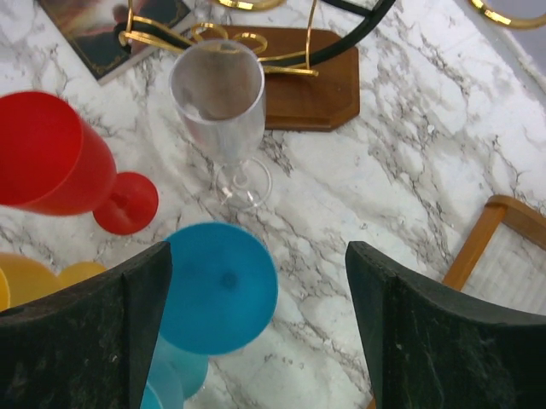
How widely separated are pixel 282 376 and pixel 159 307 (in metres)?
0.265

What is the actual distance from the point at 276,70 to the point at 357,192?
0.169m

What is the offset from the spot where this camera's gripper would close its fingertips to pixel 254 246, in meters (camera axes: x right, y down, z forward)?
(-0.006, 0.008, 0.071)

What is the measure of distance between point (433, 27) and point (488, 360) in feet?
1.646

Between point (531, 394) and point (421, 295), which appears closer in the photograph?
point (531, 394)

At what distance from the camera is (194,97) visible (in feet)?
0.698

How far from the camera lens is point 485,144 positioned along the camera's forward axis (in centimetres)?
41.1

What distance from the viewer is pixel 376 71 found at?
427 mm

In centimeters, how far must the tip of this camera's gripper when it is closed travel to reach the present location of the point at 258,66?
10.6

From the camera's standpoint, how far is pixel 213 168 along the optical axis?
394 millimetres

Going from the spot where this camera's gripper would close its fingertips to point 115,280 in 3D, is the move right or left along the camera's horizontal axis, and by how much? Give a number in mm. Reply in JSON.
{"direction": "left", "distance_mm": 40}

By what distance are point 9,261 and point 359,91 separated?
1.255 feet

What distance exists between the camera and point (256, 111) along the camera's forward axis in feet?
0.646

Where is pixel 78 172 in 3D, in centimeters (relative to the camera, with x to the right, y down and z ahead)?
(-13.2, -2.2, 22.3)

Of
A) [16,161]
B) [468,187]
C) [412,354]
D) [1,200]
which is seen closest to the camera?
[412,354]

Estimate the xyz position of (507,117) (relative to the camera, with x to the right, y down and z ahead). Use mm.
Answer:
(294, -112, 420)

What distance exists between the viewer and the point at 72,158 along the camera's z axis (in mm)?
267

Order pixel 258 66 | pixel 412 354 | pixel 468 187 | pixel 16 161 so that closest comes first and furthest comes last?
pixel 412 354
pixel 258 66
pixel 16 161
pixel 468 187

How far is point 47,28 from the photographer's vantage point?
0.426 m

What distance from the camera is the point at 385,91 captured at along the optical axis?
1.383 feet

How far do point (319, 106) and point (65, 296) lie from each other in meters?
0.361

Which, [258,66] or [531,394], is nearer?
[531,394]

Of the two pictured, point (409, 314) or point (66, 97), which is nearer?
point (409, 314)

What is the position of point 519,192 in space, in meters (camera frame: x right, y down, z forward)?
(0.294, -0.017, 0.400)

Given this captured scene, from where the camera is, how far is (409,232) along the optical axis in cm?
38.5

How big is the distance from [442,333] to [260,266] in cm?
16.1

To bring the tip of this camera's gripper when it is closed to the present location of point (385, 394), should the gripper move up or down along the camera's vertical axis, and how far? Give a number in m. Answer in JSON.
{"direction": "down", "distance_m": 0.040}
